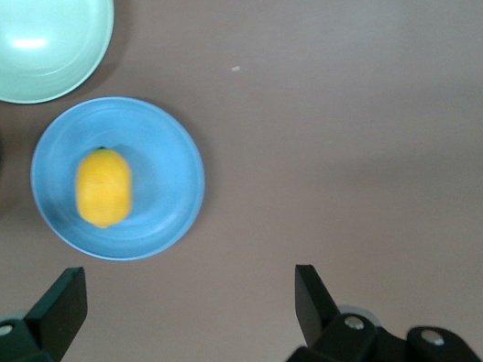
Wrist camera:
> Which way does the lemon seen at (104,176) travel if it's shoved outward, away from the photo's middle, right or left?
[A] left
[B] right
A
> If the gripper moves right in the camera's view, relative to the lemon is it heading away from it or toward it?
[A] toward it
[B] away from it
B
